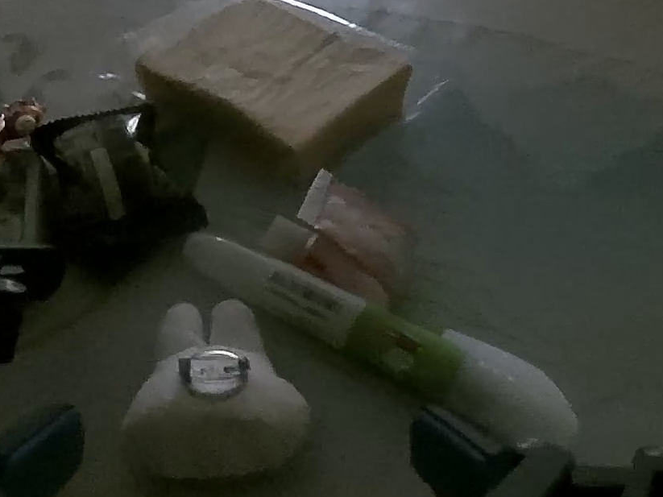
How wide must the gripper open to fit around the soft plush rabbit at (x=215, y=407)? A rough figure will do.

2in

